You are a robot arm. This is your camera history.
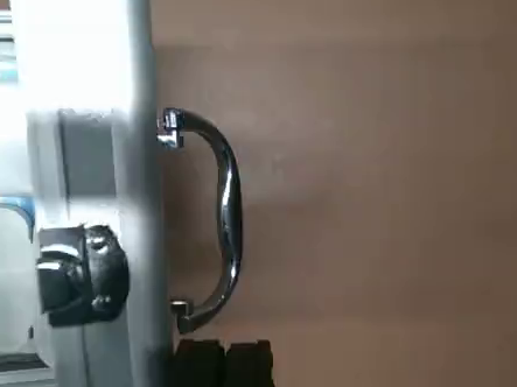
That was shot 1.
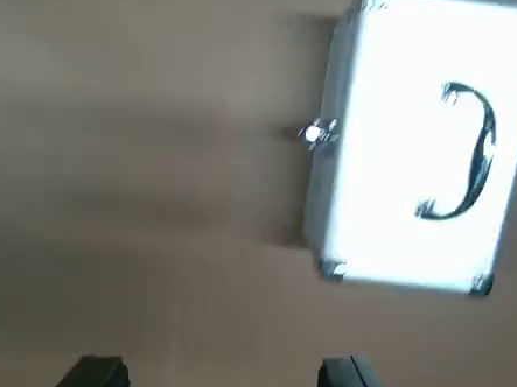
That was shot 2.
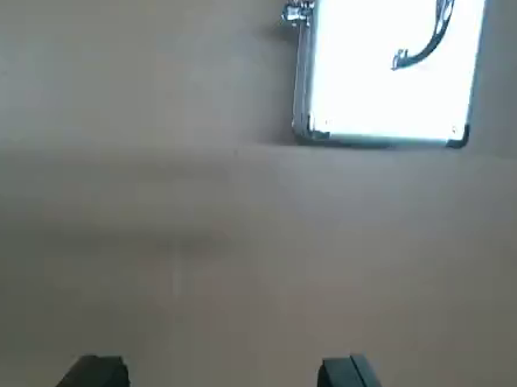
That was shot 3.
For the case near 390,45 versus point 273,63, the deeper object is point 273,63.
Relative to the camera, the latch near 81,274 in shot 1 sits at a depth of one hundred forty-one millimetres.
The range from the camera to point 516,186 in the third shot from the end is four hundred eighty millimetres.
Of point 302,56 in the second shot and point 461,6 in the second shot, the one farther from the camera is point 302,56 in the second shot.
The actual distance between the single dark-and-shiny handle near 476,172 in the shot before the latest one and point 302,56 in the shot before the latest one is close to two hundred twenty-seven millimetres.
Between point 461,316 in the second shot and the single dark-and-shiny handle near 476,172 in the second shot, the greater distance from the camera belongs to point 461,316 in the second shot.
